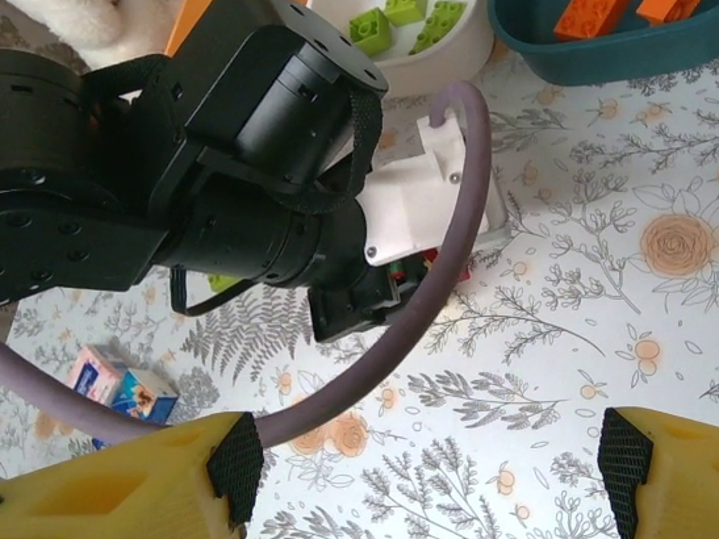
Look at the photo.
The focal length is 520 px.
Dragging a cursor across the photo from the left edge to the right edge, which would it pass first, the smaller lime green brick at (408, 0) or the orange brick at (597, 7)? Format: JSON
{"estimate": "the smaller lime green brick"}

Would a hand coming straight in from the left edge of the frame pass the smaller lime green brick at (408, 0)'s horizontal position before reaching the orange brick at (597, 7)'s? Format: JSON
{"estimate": "yes"}

